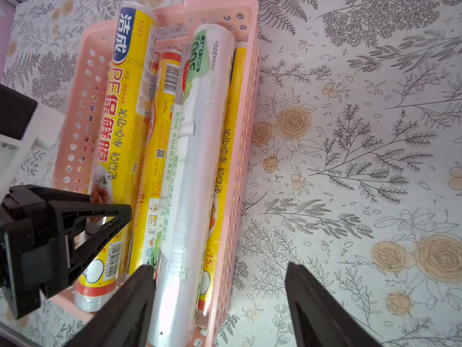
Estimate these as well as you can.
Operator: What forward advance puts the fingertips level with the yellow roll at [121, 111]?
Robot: 160 millimeters
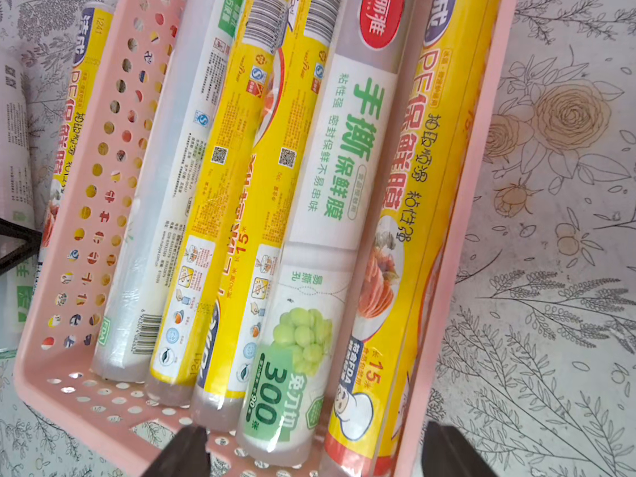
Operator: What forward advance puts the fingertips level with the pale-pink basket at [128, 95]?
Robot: 238 millimeters
